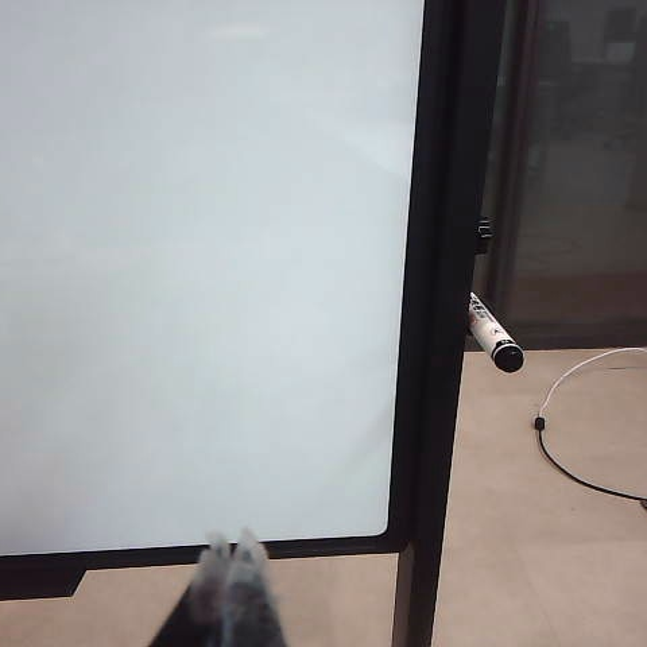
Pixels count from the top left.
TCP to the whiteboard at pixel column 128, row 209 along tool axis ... 27.3 centimeters.
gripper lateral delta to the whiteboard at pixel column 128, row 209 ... Left 8.9 centimeters.
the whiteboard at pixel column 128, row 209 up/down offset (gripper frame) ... Down 4.9 centimeters.
